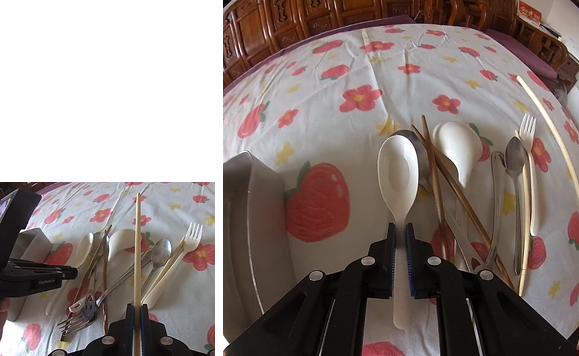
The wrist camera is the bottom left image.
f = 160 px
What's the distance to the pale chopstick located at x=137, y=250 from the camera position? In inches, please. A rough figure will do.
6 in
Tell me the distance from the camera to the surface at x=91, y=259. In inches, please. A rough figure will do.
11 in
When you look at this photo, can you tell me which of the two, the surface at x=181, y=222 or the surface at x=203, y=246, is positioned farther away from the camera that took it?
the surface at x=181, y=222
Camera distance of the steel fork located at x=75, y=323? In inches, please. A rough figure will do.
8 in
